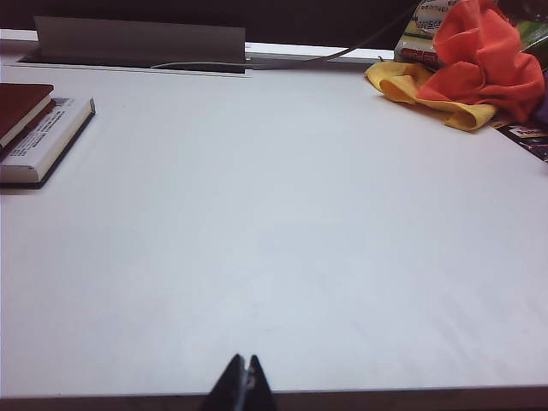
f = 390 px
Question: how far forward along the approach axis is the red book at (19, 103) relative to the finger tips
In meters, please. Number only.
Answer: 0.319

Question: Am I to the right of the red book at (19, 103), meaning I should slide left?
Answer: Yes

